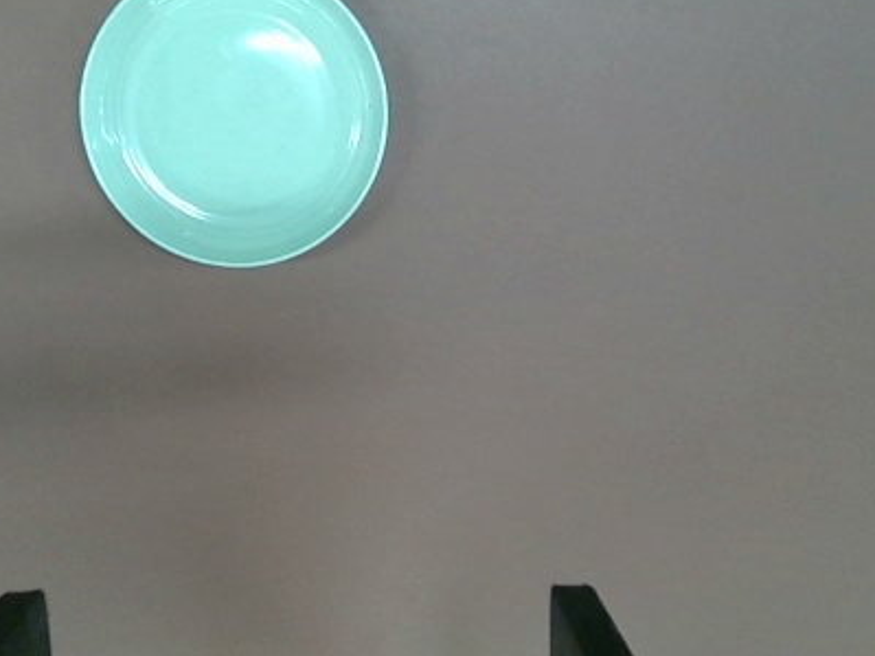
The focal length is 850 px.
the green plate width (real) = 19.7 cm
